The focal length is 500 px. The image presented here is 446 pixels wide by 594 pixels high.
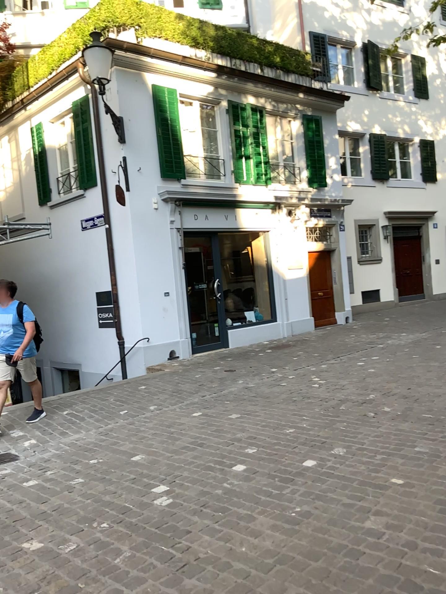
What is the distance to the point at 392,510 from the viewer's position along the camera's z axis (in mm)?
2707

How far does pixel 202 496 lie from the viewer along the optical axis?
10.5 feet

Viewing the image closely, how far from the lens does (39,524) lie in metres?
2.99

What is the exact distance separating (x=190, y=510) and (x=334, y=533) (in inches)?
35.6

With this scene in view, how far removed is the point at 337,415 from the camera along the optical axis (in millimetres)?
4707

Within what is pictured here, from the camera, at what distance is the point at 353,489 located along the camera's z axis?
3.02 meters

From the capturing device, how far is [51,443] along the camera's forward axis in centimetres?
500

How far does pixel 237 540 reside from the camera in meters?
2.58

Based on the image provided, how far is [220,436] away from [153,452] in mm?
641

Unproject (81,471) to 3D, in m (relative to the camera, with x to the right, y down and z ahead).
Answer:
(-1.13, 1.45, 3.97)

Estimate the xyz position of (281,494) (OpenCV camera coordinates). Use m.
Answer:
(0.37, 1.27, 3.09)

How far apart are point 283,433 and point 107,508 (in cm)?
174

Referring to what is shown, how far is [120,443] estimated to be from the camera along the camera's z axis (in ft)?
15.5

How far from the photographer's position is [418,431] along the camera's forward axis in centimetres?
396

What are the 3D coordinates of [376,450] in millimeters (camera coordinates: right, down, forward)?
(1136, 1176, 3646)
